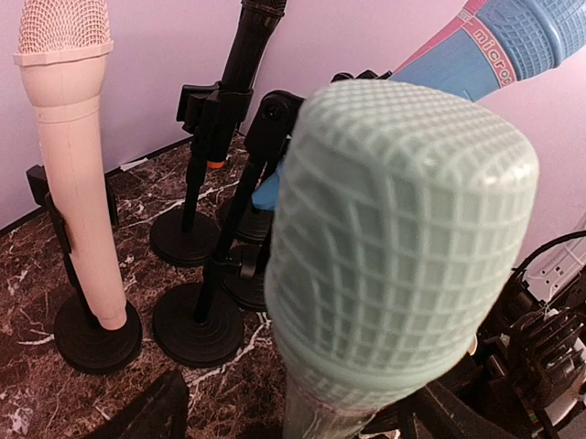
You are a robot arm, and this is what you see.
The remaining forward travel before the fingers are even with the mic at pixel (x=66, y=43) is 2.0 inches.
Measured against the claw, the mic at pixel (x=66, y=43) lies left.
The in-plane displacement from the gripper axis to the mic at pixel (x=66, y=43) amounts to 3.6 inches left and 4.6 inches up.
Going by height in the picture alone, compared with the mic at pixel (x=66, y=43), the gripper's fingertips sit lower.
